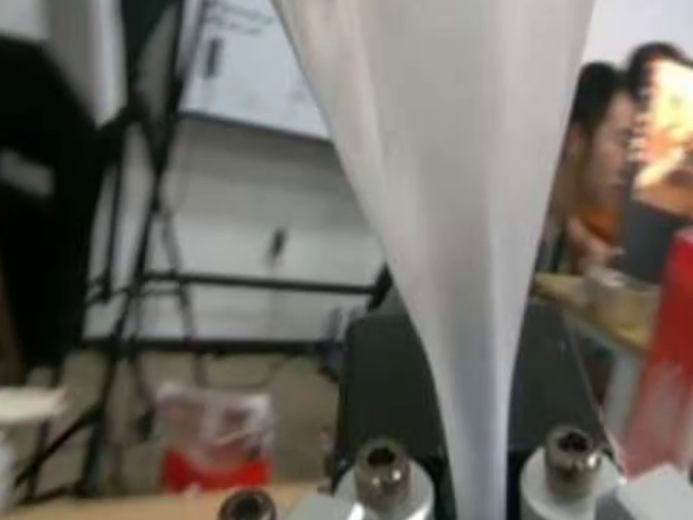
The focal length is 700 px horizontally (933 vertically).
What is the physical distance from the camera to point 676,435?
437 millimetres

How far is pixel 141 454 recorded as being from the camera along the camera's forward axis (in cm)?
215.4

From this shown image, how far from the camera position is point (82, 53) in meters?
1.07

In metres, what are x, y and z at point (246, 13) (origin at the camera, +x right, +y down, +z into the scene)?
(-0.332, -0.618, 2.343)

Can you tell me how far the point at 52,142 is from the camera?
2.30 meters

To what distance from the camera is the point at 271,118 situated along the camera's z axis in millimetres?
2476

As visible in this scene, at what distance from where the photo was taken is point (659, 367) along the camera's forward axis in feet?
1.51

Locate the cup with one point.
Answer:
(428, 78)

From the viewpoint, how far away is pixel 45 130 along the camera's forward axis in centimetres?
229.2

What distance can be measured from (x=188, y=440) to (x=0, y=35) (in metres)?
1.16

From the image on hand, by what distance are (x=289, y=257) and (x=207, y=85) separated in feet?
2.43

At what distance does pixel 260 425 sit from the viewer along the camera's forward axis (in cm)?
187.0

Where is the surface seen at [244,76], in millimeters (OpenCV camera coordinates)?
(-342, -468, 2392)

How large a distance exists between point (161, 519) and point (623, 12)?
125.19 inches
